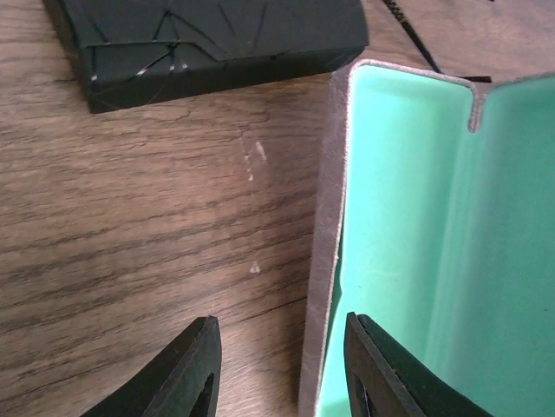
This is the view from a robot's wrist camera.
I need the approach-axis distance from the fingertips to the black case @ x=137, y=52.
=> 7.2 centimeters more.
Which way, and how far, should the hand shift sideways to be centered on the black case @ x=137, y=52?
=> Roughly 5.6 centimeters to the left for the black case @ x=137, y=52.
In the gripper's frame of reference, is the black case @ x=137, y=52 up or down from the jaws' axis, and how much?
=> Estimate: 7.2 centimeters up.
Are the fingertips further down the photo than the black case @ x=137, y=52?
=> Yes.
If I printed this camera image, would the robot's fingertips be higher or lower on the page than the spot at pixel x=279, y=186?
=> In the camera image, the robot's fingertips appear lower than the spot at pixel x=279, y=186.
